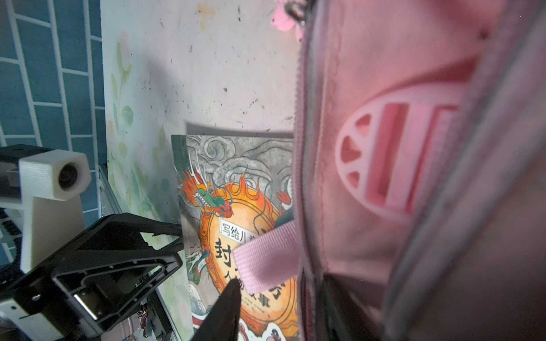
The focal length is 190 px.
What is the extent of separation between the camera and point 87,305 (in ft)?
0.465

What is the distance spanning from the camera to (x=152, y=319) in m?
0.330

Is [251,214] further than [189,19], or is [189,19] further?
[189,19]

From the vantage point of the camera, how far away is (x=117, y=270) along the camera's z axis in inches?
6.16

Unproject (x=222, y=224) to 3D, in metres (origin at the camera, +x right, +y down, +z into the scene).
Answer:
(-0.042, 0.032, 0.145)

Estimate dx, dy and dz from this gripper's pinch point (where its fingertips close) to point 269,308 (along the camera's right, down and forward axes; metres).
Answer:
(-0.005, 0.035, 0.041)

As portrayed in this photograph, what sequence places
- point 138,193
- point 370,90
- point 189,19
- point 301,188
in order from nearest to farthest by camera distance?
point 370,90 < point 301,188 < point 189,19 < point 138,193

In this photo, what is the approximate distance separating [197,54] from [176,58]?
0.122ft

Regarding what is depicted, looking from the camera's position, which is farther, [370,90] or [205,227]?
[205,227]

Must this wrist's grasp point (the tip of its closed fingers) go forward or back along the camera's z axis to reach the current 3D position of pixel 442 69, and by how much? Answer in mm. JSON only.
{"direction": "back", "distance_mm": 43}

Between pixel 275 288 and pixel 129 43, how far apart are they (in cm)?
31.2

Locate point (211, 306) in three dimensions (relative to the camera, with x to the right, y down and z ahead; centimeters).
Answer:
(-6.1, 11.1, 17.7)

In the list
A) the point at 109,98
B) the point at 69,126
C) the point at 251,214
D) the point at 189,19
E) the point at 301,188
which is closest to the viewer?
the point at 301,188

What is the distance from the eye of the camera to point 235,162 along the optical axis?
5.01 inches

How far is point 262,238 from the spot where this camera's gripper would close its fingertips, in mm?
27

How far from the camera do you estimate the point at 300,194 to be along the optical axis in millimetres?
92

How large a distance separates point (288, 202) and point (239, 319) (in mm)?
58

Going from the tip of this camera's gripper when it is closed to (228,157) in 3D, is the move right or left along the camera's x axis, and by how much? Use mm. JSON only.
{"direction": "left", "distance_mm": 32}

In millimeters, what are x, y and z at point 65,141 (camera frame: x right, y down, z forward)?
(-451, -74, 408)

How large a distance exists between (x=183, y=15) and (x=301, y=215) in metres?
0.177

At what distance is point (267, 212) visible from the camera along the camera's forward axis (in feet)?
0.388

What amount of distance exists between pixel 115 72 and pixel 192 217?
28.5cm

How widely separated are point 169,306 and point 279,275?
28.4 centimetres

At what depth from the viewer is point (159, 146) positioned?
228 millimetres

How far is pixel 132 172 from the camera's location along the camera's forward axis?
12.29 inches

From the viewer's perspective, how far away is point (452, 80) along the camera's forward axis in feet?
0.165

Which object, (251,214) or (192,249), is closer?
(251,214)
